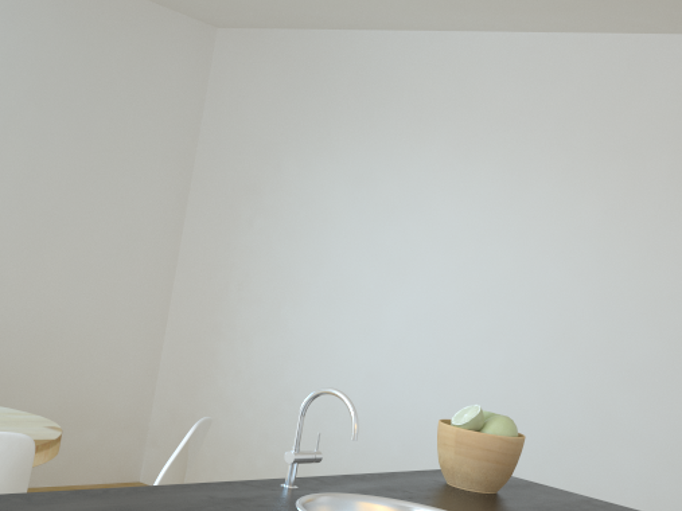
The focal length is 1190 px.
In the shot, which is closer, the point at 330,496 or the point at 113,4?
the point at 330,496

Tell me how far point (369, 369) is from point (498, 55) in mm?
1699

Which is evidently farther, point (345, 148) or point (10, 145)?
point (345, 148)

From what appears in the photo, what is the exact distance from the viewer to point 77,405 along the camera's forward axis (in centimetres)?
649

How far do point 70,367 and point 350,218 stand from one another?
5.64 ft

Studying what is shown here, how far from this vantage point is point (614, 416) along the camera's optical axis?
5.30 metres

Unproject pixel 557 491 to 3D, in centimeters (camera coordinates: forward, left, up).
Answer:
(296, -54, -59)

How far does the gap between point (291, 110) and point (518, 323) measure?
1.85m

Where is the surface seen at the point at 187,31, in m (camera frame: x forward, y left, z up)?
(6.80, 0.88, 1.28)

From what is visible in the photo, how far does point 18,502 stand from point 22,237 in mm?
4359

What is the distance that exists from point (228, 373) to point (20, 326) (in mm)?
1185

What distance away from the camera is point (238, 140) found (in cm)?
680

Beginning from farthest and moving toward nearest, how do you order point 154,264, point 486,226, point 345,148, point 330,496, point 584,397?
point 154,264, point 345,148, point 486,226, point 584,397, point 330,496

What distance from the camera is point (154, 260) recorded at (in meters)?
6.82

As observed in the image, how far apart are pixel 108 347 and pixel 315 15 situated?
2.15 meters

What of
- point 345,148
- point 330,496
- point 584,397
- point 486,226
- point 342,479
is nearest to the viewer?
point 330,496

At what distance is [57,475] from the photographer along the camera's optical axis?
21.1 feet

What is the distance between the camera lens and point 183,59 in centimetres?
681

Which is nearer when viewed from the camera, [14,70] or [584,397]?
[584,397]

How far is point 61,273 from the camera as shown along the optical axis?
248 inches

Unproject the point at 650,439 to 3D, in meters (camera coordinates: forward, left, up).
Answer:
(5.19, -1.34, -0.80)

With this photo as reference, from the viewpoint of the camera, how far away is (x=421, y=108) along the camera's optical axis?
609cm

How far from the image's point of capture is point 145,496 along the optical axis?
2071 millimetres
